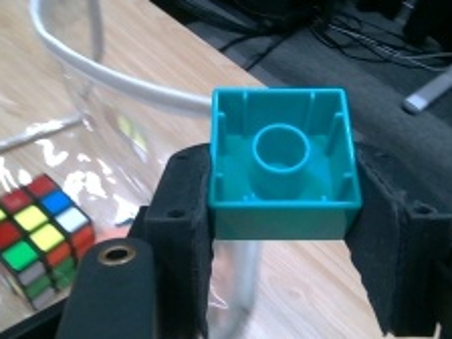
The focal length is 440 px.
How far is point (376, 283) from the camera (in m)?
0.082
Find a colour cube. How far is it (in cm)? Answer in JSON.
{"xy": [31, 227], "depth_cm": 27.7}
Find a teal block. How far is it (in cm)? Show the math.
Position in the image: (283, 184)
Edge pixels: (284, 89), (284, 239)
Size in the image = 239 - 89 = 150 px
True size: about 3.3 cm
Depth = focal length * true size / size in the image = 440 * 3.3 / 150 = 9.7 cm
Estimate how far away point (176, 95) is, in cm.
16.9
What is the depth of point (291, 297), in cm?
34.5
